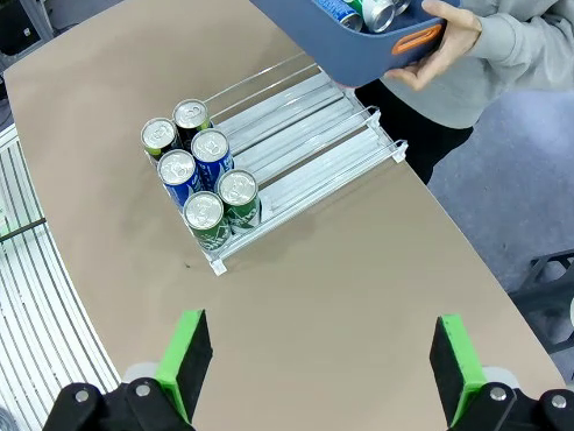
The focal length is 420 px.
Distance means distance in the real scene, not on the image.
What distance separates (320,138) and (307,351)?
1.171 feet

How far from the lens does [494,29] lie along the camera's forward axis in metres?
0.441

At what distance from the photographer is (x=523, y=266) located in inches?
62.85

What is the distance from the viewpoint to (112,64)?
30.35 inches

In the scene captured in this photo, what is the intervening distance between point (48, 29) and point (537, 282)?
248.1cm

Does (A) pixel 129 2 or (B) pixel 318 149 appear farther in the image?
(A) pixel 129 2

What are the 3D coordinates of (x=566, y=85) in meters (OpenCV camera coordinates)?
(0.421, -0.197, 0.513)

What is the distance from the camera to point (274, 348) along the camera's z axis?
0.607 m

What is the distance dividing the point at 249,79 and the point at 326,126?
176 mm

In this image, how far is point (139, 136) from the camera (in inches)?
28.21

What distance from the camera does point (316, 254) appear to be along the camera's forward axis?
65.5cm

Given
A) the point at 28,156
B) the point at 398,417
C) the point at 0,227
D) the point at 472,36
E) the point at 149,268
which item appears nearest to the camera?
the point at 472,36

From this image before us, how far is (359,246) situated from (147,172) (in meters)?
0.378

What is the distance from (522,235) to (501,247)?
0.421 feet

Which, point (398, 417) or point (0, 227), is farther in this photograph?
point (0, 227)

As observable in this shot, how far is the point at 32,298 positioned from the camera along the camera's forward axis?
0.743m

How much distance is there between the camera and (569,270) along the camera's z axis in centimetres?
121.9

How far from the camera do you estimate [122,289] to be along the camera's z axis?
62.9 cm

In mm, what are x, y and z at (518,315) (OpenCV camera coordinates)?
(394, 174, 628)

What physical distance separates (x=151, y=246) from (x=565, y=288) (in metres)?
1.284

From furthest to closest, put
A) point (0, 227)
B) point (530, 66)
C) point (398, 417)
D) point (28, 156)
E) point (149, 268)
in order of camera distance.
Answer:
point (0, 227)
point (28, 156)
point (149, 268)
point (398, 417)
point (530, 66)

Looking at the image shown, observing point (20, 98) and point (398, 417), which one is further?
point (20, 98)

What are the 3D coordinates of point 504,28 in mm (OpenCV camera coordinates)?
(274, -238, 444)
